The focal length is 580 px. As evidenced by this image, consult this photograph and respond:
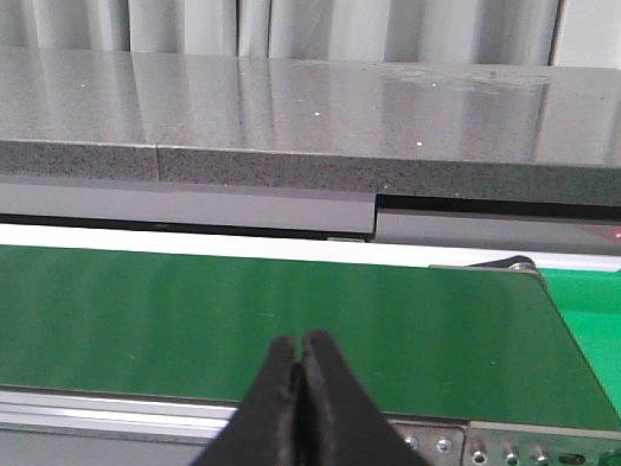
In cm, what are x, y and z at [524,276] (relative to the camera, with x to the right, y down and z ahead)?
(14.6, 3.0, 40.6)

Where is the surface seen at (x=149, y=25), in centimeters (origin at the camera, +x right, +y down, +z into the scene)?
(-31.1, -40.1, 112.0)

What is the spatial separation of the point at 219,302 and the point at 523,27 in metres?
0.96

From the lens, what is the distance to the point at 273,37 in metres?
1.09

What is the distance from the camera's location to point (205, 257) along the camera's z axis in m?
0.41

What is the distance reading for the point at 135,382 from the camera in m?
0.30

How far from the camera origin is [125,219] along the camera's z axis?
0.63 metres

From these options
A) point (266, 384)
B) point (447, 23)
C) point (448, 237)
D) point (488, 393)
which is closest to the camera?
point (266, 384)

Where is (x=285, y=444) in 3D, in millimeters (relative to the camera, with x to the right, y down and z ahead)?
(-3, 27, 77)

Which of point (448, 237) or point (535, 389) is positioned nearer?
point (535, 389)

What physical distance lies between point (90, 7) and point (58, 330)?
977 millimetres

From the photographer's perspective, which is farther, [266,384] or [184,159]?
[184,159]

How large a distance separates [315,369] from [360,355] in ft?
0.76

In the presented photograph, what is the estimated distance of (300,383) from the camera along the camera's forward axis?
93mm

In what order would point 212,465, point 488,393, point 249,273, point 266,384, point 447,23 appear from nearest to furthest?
point 212,465 < point 266,384 < point 488,393 < point 249,273 < point 447,23

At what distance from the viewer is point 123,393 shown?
0.29 meters

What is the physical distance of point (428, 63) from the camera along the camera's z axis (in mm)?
1108

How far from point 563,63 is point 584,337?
79.0 cm

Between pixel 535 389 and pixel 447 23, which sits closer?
pixel 535 389

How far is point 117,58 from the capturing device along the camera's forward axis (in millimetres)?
1014

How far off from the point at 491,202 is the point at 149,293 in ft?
1.20

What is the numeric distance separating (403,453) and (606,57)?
3.928 feet

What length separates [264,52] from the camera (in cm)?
111.4
